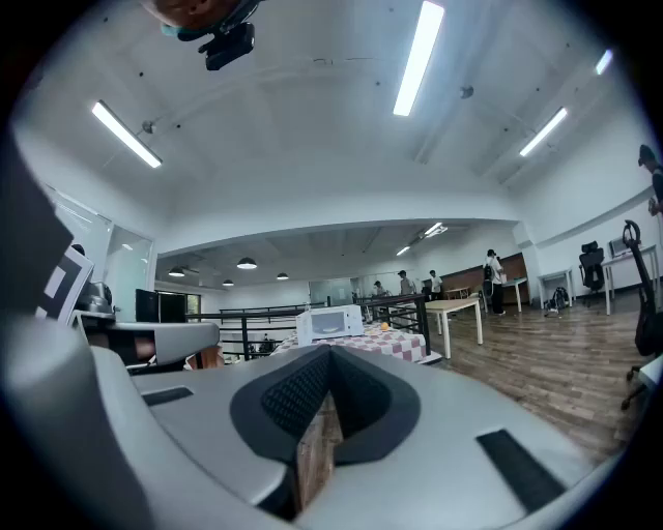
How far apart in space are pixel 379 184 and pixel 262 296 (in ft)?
17.50

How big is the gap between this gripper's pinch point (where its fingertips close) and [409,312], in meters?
2.44

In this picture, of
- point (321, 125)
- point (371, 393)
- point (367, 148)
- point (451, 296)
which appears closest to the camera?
point (371, 393)

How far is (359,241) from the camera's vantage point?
17.543 feet

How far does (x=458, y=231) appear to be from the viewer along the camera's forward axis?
459.0cm

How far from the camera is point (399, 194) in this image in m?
2.39

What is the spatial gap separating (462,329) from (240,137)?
5.63 meters

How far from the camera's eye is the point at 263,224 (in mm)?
2251

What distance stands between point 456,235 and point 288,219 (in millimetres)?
5715

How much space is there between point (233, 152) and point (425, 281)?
262.90 inches

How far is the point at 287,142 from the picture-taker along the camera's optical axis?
6.905 feet

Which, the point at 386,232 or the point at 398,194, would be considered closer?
the point at 398,194

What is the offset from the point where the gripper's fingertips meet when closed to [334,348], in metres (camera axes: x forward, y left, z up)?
(-0.004, -0.009, -0.007)

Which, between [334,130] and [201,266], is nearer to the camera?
[334,130]

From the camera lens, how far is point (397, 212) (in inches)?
90.91

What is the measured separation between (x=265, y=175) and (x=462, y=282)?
640.9 centimetres

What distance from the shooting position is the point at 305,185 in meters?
2.38

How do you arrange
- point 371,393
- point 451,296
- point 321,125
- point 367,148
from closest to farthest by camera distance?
point 371,393
point 321,125
point 367,148
point 451,296

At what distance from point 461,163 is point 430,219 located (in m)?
1.80

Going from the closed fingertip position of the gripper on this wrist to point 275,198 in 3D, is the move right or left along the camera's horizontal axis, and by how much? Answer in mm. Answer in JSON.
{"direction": "left", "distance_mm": 897}

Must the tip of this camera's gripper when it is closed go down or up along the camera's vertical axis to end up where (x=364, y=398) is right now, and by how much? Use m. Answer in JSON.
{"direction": "down", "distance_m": 0.020}

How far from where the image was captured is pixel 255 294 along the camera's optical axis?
5594 mm

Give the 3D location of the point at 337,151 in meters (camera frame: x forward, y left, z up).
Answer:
(2.395, -0.108, 1.970)

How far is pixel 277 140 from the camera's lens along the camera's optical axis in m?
2.03

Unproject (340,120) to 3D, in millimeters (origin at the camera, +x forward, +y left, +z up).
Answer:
(1831, -138, 2125)

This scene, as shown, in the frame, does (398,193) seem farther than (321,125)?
Yes

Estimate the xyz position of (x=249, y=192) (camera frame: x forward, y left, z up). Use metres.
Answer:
(2.351, 1.396, 1.226)
